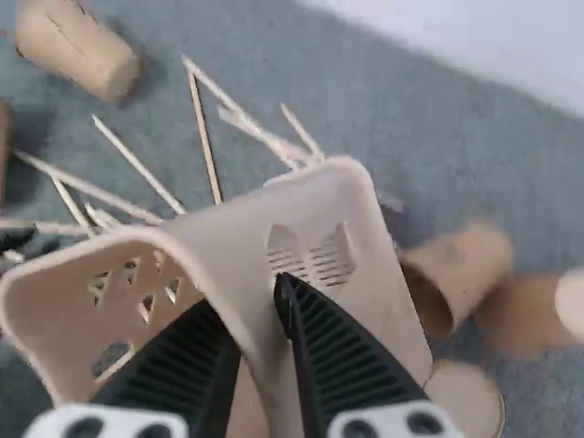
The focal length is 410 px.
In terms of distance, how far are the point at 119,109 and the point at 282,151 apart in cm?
17.4

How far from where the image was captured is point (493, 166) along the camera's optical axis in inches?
16.98

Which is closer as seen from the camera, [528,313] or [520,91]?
[528,313]

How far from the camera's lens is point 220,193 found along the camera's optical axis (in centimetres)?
40.6

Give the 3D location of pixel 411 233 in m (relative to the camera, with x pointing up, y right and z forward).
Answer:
(-0.017, 0.120, 0.401)

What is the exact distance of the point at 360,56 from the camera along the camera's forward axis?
0.475 metres

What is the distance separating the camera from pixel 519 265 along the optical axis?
39.3 cm

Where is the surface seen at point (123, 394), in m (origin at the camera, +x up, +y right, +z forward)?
(-0.034, -0.031, 0.080)

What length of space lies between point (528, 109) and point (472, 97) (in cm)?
6.2

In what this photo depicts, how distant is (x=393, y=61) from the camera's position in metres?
0.474

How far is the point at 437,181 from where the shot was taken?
0.423 meters

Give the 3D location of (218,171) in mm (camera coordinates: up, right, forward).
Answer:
(44, -69, 416)

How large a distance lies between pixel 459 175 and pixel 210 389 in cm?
39.8

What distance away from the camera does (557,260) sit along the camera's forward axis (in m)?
0.397

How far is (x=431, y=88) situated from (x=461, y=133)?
0.062 meters

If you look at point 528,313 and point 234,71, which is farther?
point 234,71

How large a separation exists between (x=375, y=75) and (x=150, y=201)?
280mm

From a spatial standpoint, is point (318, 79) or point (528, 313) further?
point (318, 79)

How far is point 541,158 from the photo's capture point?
1.434 feet

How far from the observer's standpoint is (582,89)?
0.429 m

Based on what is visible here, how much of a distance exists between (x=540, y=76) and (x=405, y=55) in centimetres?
14.2
